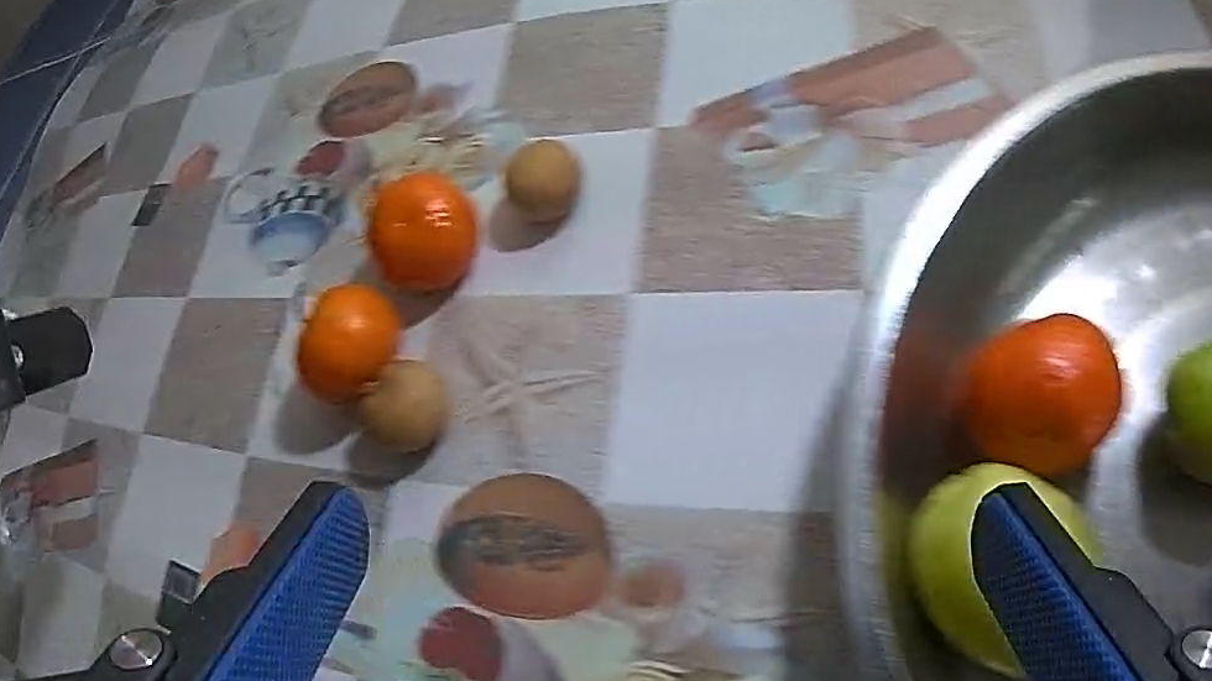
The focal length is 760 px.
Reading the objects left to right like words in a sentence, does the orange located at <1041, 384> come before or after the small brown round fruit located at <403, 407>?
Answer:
after
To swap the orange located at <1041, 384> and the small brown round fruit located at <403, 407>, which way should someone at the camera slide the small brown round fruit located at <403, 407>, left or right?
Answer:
right
